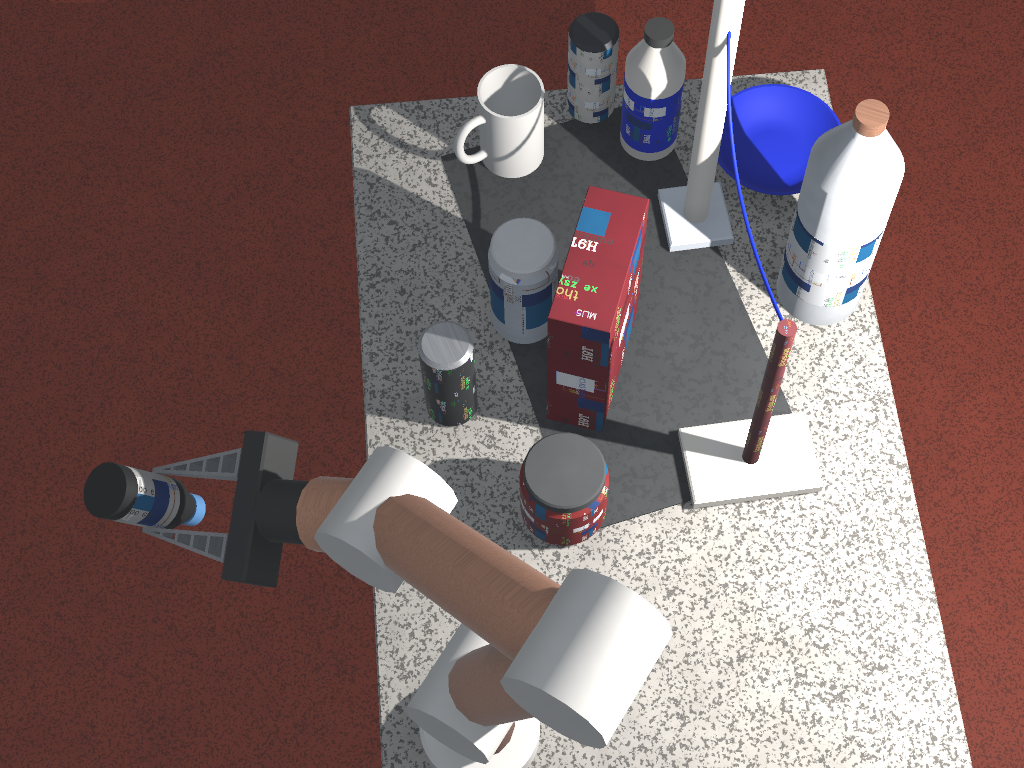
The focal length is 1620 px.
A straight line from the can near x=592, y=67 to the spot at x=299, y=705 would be 1.0m long.
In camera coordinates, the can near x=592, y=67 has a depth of 1.7m.
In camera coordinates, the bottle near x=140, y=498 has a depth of 1.4m.
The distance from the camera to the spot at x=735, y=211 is 1.8m.
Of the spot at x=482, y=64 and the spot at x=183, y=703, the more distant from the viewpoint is the spot at x=482, y=64.
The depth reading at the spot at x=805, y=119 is 1.8m.
